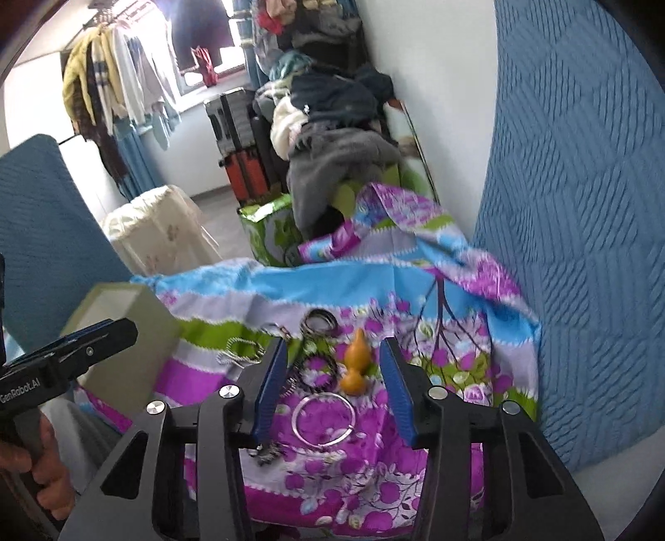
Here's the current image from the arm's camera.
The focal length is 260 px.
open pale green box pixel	(147, 352)
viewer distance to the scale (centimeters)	not in the image
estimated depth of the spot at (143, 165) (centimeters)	172.2
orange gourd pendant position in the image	(355, 366)
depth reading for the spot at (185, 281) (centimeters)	45.7
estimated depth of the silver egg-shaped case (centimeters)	not found
